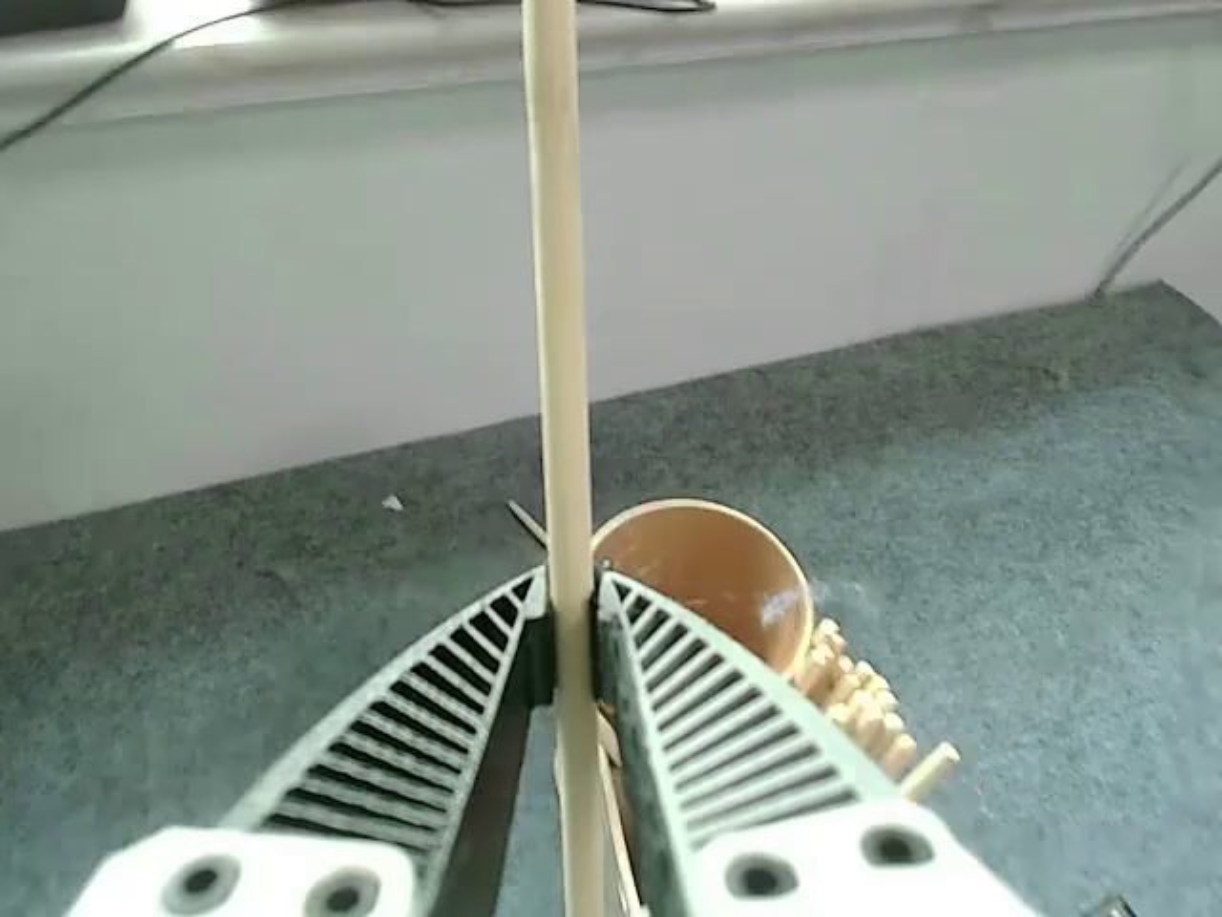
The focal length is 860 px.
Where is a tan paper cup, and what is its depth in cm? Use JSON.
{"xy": [701, 553], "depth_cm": 29.5}
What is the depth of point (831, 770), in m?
0.088
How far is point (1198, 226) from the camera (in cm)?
69.0
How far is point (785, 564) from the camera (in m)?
0.271
